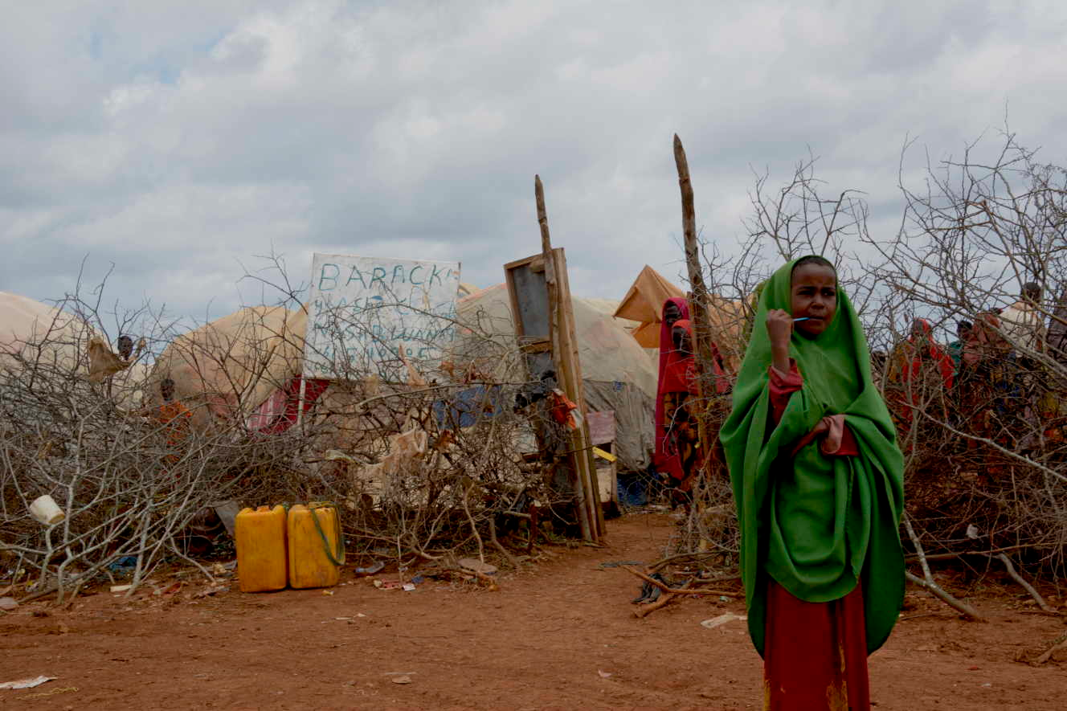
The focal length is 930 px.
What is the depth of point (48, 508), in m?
6.457
